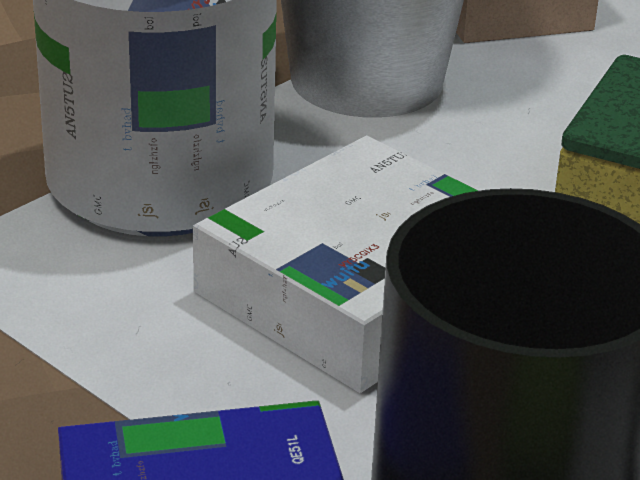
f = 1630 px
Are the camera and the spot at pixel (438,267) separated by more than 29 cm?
Yes
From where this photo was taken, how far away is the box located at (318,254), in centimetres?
Roughly 51.8 cm
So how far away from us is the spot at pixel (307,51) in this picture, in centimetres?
Roughly 64.1 cm
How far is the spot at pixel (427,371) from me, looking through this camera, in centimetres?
Roughly 39.0 cm
